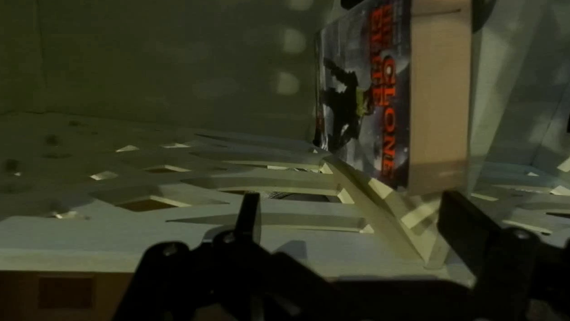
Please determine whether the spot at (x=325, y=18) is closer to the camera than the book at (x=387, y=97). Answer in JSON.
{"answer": false}
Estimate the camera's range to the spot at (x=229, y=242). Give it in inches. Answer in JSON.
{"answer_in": 4.4}
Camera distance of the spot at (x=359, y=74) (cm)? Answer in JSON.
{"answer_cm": 21.3}
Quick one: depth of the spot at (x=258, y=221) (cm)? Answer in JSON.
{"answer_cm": 14.1}
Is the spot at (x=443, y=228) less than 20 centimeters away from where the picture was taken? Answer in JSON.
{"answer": true}
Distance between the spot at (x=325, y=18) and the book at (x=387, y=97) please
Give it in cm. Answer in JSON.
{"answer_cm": 21.2}
